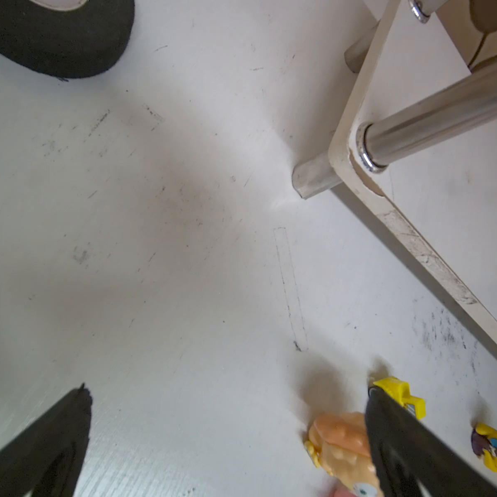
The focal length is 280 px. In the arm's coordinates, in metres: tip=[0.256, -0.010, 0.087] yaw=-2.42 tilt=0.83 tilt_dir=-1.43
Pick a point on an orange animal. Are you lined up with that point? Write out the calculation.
Orange animal: pixel (338, 448)
Where the gripper would land, going straight down: (160, 364)
Gap right in the picture ≈ 0.100 m
Gap up in the picture ≈ -0.050 m
Picture right, in the arm's axes = (cos(yaw), sin(yaw)) = (cos(-2.42), sin(-2.42)) = (-0.751, -0.661)
Picture up, in the arm's axes = (-sin(yaw), cos(yaw)) = (0.661, -0.751)
Move = gap right × picture right + gap up × picture up = 0.100 × (-0.751, -0.661) + (-0.050) × (0.661, -0.751) = (-0.108, -0.029) m
Goal = tip + move = (0.256, -0.010) + (-0.108, -0.029) = (0.148, -0.039) m
Length of the move = √((-0.108)² + (-0.029)²) = 0.112 m
Lined up (within 0.02 m)? 0.112 ≥ 0.02, so no
